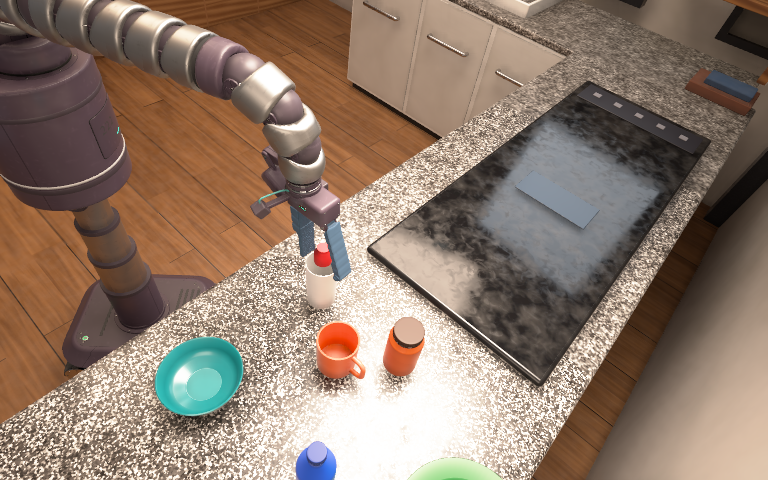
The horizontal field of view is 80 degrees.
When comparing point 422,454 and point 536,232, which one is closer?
point 422,454

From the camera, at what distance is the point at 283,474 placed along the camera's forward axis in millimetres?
859

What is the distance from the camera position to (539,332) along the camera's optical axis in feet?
3.620

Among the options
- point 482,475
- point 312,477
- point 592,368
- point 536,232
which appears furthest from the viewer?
point 536,232

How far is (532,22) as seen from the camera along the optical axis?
2369 mm

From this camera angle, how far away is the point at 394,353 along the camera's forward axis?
0.948 meters

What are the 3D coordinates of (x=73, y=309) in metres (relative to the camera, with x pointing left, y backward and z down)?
(1.338, -1.985, 0.300)

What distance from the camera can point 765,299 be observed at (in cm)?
141.2

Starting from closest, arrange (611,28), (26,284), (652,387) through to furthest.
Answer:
(652,387) → (26,284) → (611,28)

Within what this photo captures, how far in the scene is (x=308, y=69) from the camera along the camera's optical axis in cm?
349.6

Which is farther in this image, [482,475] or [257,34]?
[257,34]

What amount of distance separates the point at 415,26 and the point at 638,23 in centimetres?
134.3

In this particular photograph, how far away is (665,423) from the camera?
144.8cm

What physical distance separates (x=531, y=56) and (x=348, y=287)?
1.804m

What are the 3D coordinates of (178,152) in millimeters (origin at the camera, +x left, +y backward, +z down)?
(1211, -2713, -515)

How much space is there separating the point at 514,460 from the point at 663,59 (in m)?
2.205

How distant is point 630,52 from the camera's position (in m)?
2.282

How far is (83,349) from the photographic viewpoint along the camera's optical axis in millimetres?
1678

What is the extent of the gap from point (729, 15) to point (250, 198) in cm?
276.7

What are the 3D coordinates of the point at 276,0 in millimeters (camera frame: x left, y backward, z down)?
(947, -4057, -2110)

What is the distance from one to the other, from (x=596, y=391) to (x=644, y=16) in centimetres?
219.3

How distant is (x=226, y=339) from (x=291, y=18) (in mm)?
3704

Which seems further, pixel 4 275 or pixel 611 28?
pixel 611 28
